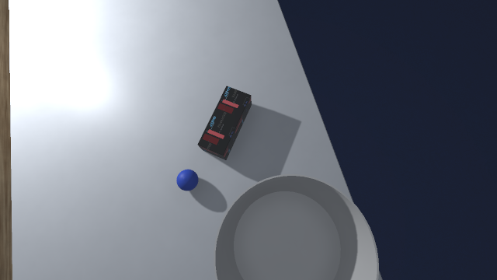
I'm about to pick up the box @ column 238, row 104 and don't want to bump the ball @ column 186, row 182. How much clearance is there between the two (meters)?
About 0.044 m.
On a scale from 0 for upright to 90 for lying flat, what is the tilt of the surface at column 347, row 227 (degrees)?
About 12°.
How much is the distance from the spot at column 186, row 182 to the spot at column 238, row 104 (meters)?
About 0.170 m.
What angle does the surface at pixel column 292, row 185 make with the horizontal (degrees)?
About 77°.
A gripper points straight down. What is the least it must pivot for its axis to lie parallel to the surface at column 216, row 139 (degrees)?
About 90°.
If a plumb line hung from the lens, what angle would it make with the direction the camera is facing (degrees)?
About 15°.
